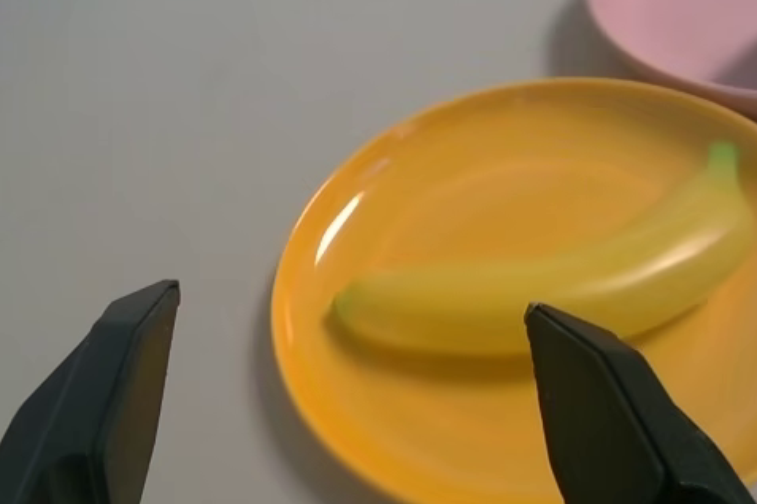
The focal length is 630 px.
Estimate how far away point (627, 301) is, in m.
0.203
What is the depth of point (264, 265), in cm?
29.6
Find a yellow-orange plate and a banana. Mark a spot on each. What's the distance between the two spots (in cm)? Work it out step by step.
Yellow-orange plate: at (526, 168), depth ≈ 26.1 cm
Banana: at (627, 282), depth ≈ 20.3 cm
Gap across the image ≈ 4.9 cm
Depth gap = 26.1 - 20.3 = 5.8 cm
Straight-line distance = √(gap across the image² + depth gap²) = √(4.9² + 5.8²) = 7.6 cm
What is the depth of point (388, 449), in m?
0.215
